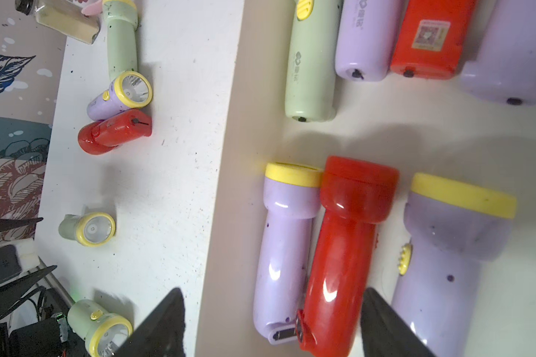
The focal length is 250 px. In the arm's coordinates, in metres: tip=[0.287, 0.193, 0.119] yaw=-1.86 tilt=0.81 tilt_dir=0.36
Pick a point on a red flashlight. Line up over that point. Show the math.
Red flashlight: at (360, 183)
Where the gripper would land: (336, 263)
Error right in the image: about 0.018 m
Error up in the image: about 0.044 m
Image right, in the arm's axes = (cos(yaw), sin(yaw)) = (cos(-1.86), sin(-1.86)) = (-0.285, -0.958)
Image up, in the arm's axes = (-sin(yaw), cos(yaw)) = (0.958, -0.285)
Move = error right * image right + error up * image up = 0.018 * (-0.285, -0.958) + 0.044 * (0.958, -0.285) = (0.037, -0.030) m
Target = tip + move = (0.287, 0.193) + (0.037, -0.030) = (0.324, 0.163) m
Length of the move = sqrt(0.037^2 + (-0.030)^2) = 0.048 m
Lined up already (within 0.02 m)? 0.048 >= 0.02, so no
